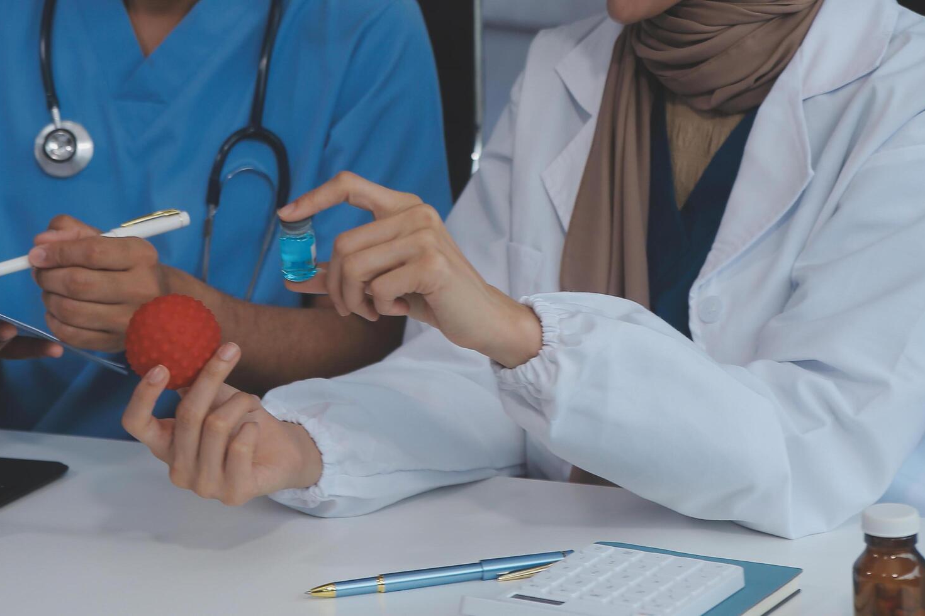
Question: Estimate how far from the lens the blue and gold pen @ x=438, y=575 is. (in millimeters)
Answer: about 1024 mm

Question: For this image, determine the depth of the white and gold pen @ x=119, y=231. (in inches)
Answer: about 49.8 in

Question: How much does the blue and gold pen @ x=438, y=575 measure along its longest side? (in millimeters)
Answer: about 139 mm

